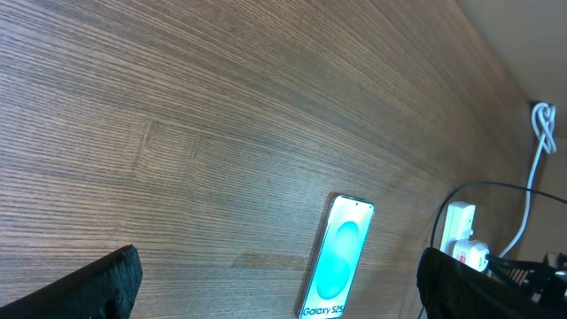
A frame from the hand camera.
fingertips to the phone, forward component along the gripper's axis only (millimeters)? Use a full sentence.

The forward offset of the phone from the gripper's fingertips along the gripper's axis is 195 mm.

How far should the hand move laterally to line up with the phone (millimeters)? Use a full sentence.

Taken left-right from the claw, the phone is located 76 mm right.

